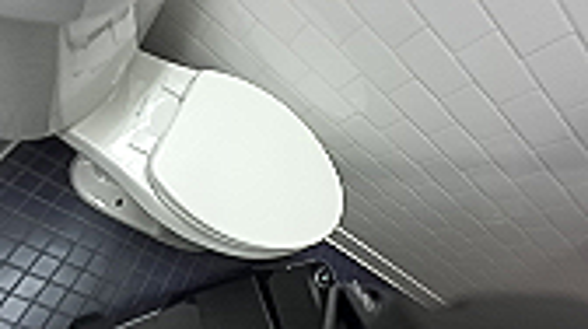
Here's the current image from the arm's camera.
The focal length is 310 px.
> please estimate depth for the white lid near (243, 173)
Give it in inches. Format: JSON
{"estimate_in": 24.8}
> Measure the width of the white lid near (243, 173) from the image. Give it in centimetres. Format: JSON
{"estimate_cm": 41.4}
